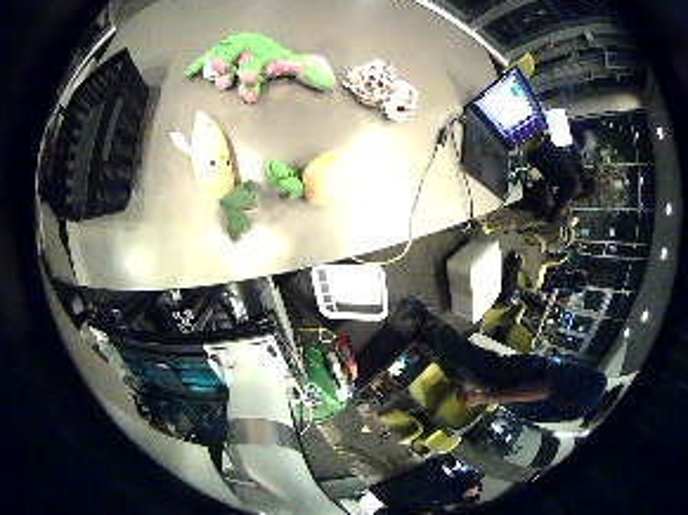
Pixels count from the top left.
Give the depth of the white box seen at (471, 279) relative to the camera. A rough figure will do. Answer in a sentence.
The white box seen at (471, 279) is at a depth of 1.14 m.
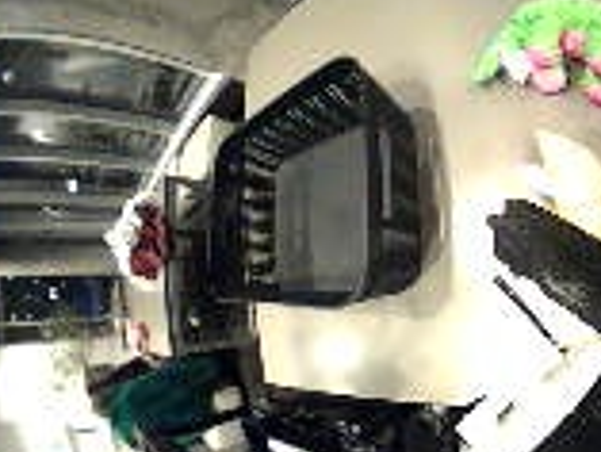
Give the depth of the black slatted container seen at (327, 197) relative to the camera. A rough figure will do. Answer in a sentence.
The black slatted container seen at (327, 197) is at a depth of 0.51 m.
